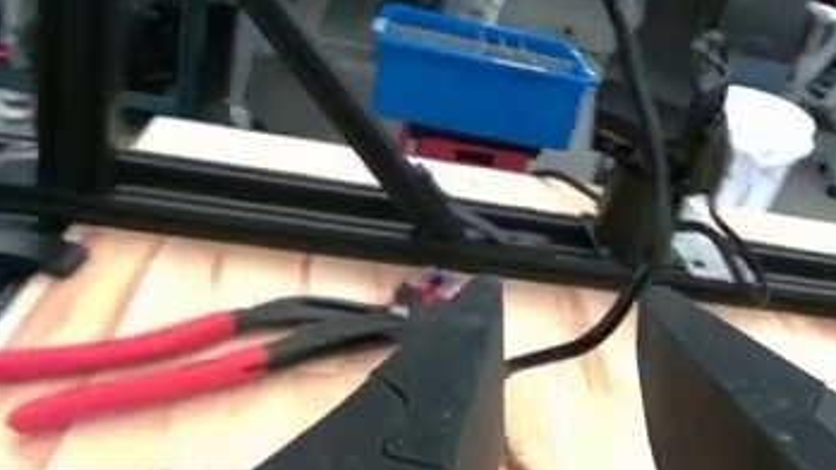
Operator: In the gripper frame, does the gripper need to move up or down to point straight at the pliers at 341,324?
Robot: down
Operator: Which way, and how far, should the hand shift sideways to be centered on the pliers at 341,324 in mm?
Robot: left by 96 mm
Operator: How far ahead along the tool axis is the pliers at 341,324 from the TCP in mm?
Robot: 259 mm
